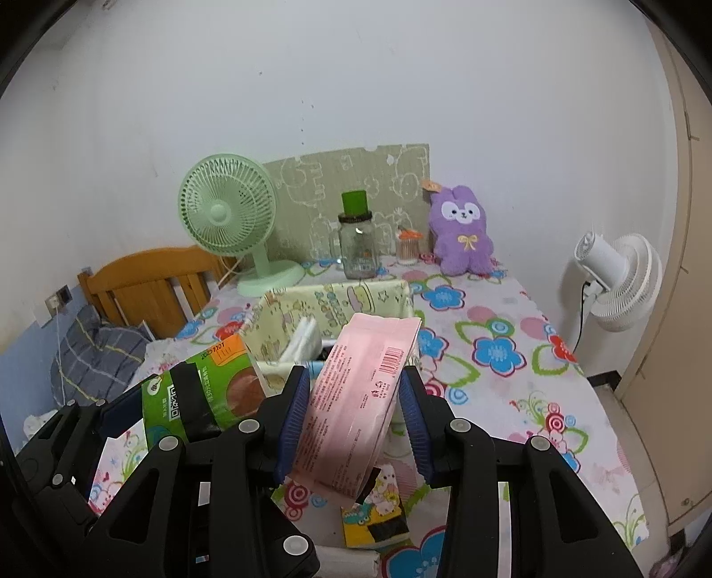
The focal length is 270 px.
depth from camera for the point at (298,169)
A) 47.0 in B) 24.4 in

B

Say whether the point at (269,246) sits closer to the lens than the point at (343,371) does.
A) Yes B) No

B

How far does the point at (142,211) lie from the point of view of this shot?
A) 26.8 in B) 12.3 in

A

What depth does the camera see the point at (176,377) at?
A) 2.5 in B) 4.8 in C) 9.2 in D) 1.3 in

B

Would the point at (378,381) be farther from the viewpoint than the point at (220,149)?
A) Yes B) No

B

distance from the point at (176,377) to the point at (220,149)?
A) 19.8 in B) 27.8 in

B

